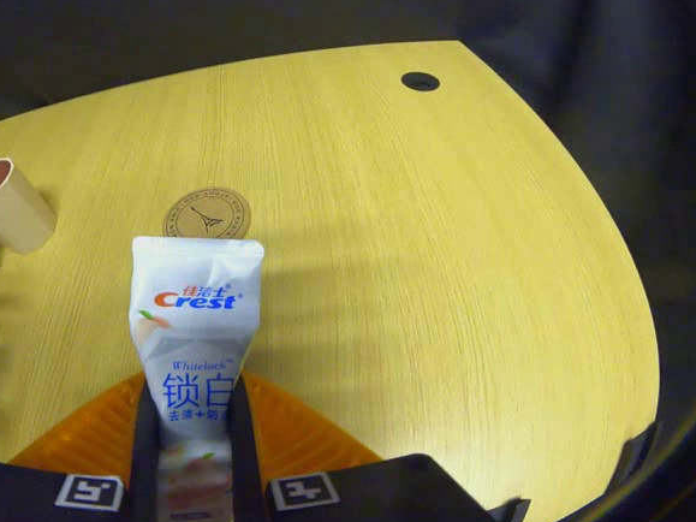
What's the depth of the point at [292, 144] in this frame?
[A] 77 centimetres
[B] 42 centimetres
[B]
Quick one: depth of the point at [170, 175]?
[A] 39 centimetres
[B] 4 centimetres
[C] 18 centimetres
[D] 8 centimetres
[A]
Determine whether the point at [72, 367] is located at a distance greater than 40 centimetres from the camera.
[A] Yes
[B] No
[B]
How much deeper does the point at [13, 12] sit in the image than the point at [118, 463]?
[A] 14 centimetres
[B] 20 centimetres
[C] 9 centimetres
[B]
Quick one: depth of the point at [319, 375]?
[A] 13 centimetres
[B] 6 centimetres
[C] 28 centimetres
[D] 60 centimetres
[C]
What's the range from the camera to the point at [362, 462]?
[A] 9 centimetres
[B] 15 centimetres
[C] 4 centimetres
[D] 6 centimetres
[A]
